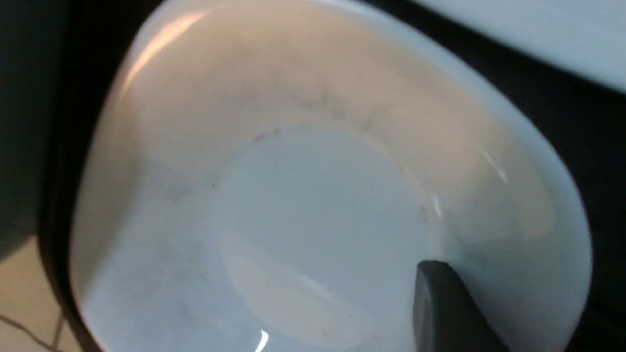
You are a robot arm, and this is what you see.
When you look at this picture and think about how far things are from the camera, which would you say is nearer, the spot at pixel (22, 202) or the spot at pixel (542, 90)?
the spot at pixel (542, 90)
Is the spot at pixel (378, 318) more than 8 centimeters from where the picture was taken? (Y/N)
Y
What distance separates the spot at pixel (253, 189) from the camera (centimeters)?
It's roughly 13.4 centimeters from the lens.
How far away from the viewer does the spot at pixel (577, 259) sit (centimeters)?
Estimated at 10.9 centimeters.
From the camera's viewpoint, is the spot at pixel (380, 19) closer in than the spot at pixel (38, 117)? (Y/N)
Y
How far is the spot at pixel (380, 19) away from the spot at pixel (253, 189) (centimeters)?
It comes to 6.0 centimeters.
Based on this photo, what's the distance between the spot at pixel (577, 259) and the spot at pixel (22, 202) (centimeters)?
16.5 centimeters
What's the length of the vector from the spot at pixel (542, 90) to the spot at pixel (38, 117) (centimeters)?
That's roughly 14.2 centimeters.
